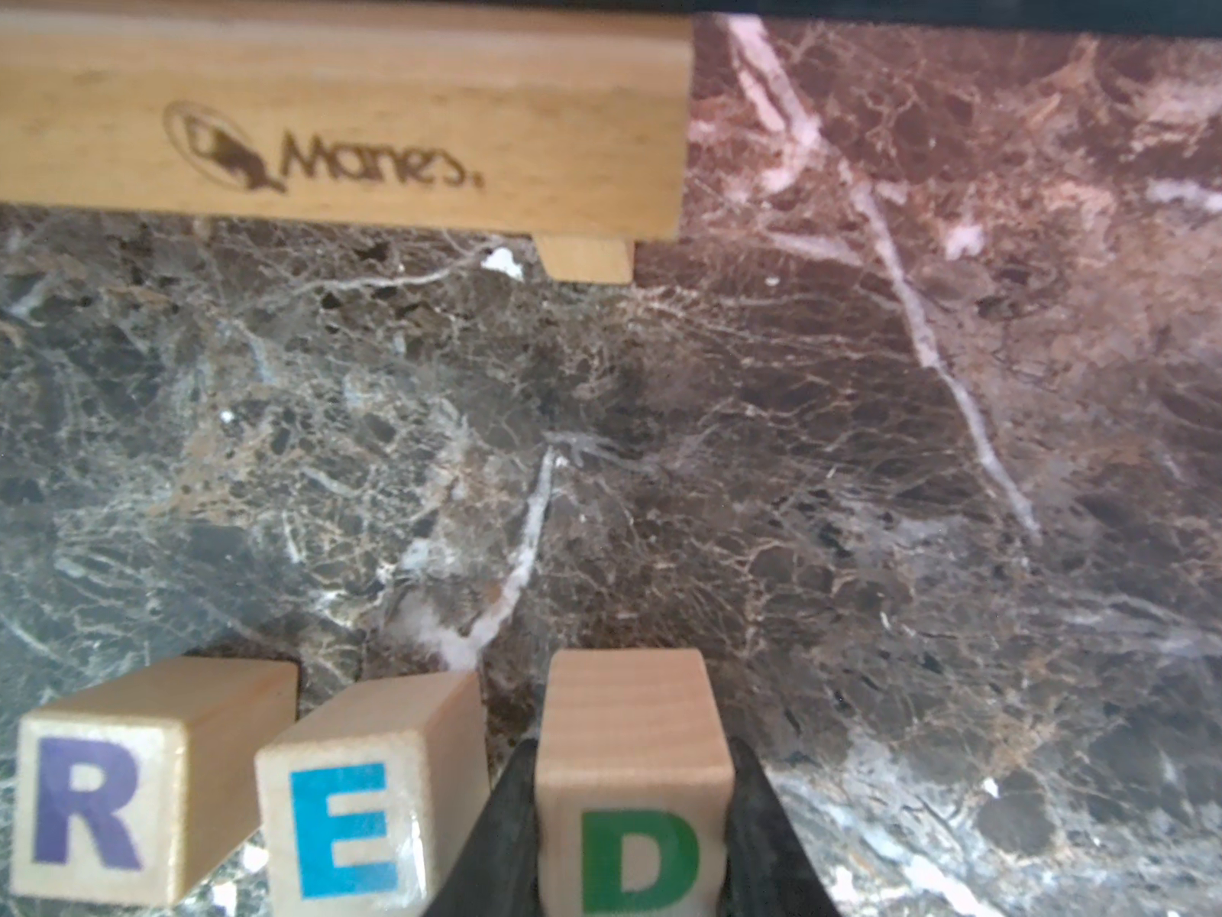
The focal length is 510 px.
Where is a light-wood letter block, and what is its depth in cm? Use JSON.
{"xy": [632, 785], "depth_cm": 7.6}
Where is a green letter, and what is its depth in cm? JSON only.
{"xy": [612, 826], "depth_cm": 7.7}
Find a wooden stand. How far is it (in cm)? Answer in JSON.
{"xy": [295, 109], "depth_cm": 5.8}
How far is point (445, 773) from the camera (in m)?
0.09
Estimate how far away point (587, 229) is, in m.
0.07
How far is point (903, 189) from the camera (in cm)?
11.3
